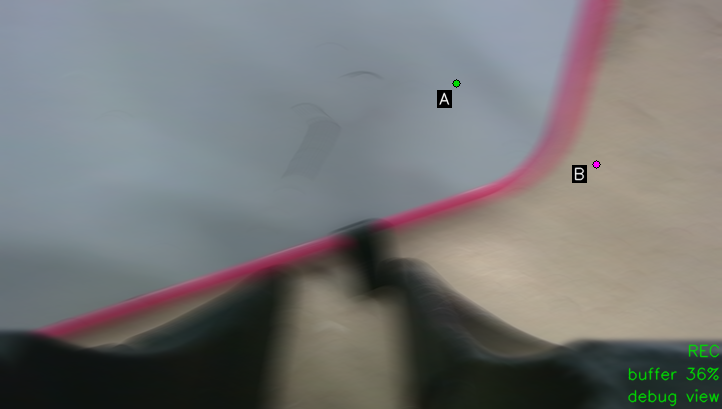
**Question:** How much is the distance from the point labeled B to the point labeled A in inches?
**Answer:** 4.2

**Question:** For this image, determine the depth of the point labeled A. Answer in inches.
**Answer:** 4.1

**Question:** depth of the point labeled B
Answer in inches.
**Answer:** 6.7

